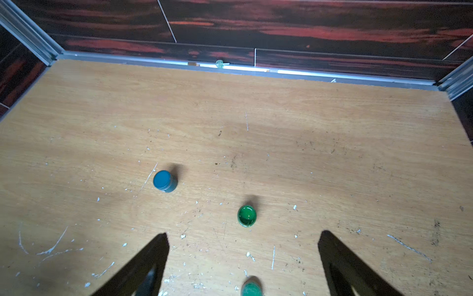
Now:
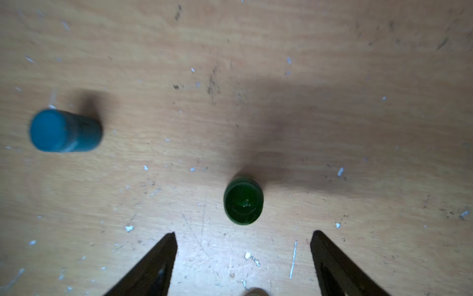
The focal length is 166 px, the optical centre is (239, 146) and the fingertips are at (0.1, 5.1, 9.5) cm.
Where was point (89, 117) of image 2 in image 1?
[174, 175]
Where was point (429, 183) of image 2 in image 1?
[338, 214]
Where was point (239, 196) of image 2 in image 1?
[245, 212]
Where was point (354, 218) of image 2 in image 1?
[304, 232]
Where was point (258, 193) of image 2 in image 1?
[254, 213]
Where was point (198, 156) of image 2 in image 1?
[224, 197]
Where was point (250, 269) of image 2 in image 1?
[249, 263]
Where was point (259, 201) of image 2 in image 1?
[255, 217]
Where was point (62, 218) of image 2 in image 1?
[145, 229]
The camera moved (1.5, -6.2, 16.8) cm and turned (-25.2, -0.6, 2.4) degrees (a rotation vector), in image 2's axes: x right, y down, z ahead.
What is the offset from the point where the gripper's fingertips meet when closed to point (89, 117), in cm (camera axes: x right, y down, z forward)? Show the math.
Same point in image 1: (174, 175)
Lens distortion: small
Without the rotation = (174, 175) rotated by (25.2, 0.6, -2.4) degrees = (175, 103)
Disparity in x = 175 - 89 = 86 px
Pixels from centre = 175 - 239 = -64 px
Depth = (focal length · move right - pixels from centre · move ahead) / disparity = (166 · 1.5 - (-64) · 16.8) / 86 = (249 - (-1075.2)) / 86 = 1324.2 / 86 = 15.4 cm
Right of the camera ≈ -14.0 cm
Down from the camera ≈ -2.5 cm
From the fingertips = (right, down, depth) - fingertips = (-14.0, -2.5, 15.4) - (0.1, 5.1, 9.5) = (-14.1, -7.6, 5.9) cm
Between the fingers? no
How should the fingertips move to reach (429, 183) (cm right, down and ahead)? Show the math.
Same point in image 1: (338, 214)
Lens distortion: small
Without the rotation = (338, 214) rotated by (25.2, 0.6, -2.4) degrees = (335, 134)
Disparity in x = 335 - 429 = -94 px
Pixels from centre = 335 - 239 = 96 px
Depth = (focal length · move right - pixels from centre · move ahead) / disparity = (166 · 1.5 - 96 · 16.8) / (-94) = (249 - 1612.8) / (-94) = -1363.8 / (-94) = 14.5 cm
Right of the camera ≈ 16.7 cm
Down from the camera ≈ 3.1 cm
From the fingertips = (right, down, depth) - fingertips = (16.7, 3.1, 14.5) - (0.1, 5.1, 9.5) = (16.6, -2.0, 5.0) cm
Between the fingers? no
